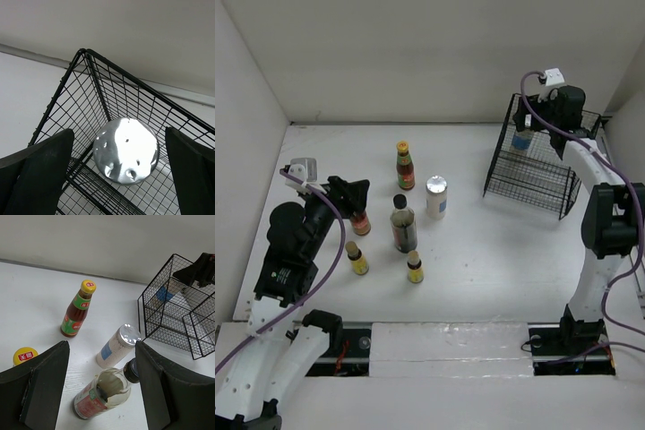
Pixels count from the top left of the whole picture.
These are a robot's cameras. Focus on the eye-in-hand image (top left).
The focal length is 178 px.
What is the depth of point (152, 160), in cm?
14.8
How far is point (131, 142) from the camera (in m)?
0.15
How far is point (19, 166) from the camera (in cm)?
7.5
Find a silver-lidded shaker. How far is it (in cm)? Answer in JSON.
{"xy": [125, 157], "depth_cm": 14.8}
